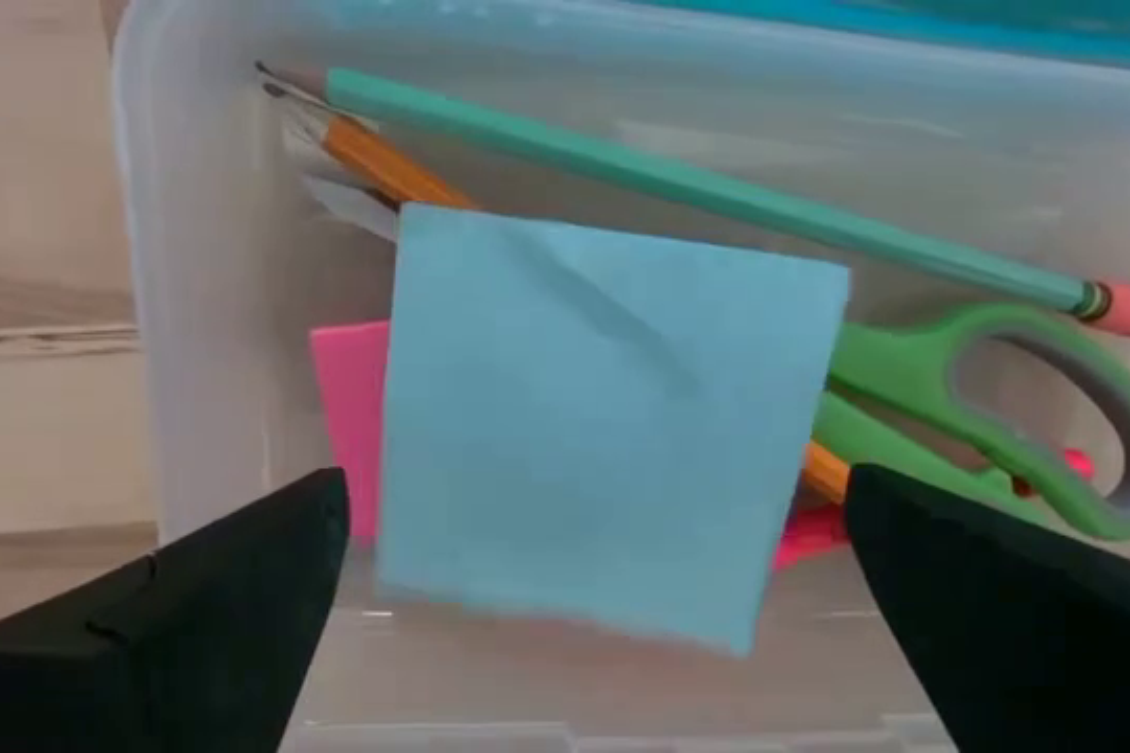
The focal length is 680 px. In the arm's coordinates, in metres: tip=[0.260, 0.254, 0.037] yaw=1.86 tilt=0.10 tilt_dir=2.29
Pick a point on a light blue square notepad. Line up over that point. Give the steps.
Light blue square notepad: pixel (605, 375)
Spot straight below the gripper: (594, 461)
Gap right in the image ≈ 0.002 m
Gap up in the image ≈ 0.015 m
Image right, in the arm's axes = (cos(yaw), sin(yaw)) = (cos(1.86), sin(1.86)) = (-0.285, 0.958)
Image up, in the arm's axes = (-sin(yaw), cos(yaw)) = (-0.958, -0.285)
Move = gap right × image right + gap up × image up = 0.002 × (-0.285, 0.958) + 0.015 × (-0.958, -0.285) = (-0.015, -0.002) m
New position = tip + move = (0.260, 0.254) + (-0.015, -0.002) = (0.245, 0.252) m
Length of the move = √((-0.015)² + (-0.002)²) = 0.015 m
Lined up already (within 0.02 m)? 0.015 < 0.02, so yes
